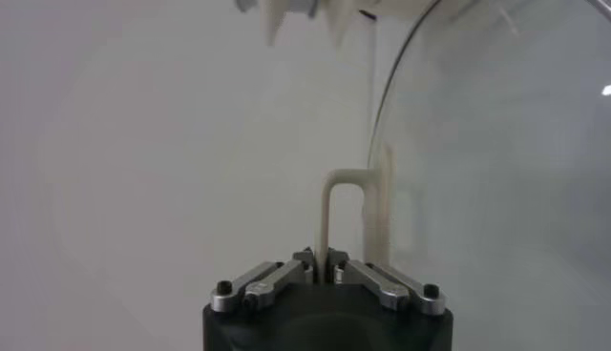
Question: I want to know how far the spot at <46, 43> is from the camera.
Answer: 536 mm

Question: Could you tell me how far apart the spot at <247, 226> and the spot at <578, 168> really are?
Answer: 494 mm

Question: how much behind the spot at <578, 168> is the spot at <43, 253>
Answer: 380 mm

